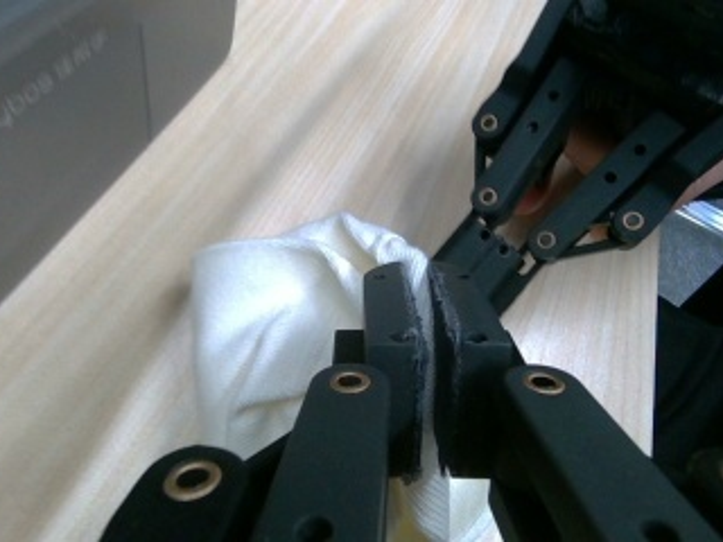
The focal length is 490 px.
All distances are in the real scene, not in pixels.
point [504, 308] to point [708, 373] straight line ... 23.9 cm
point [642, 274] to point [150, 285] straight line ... 19.6 cm
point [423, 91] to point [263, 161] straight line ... 9.4 cm
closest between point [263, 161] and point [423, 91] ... point [263, 161]
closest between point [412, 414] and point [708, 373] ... point [412, 414]
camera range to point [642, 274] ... 21.0 cm
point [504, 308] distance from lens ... 14.4 cm
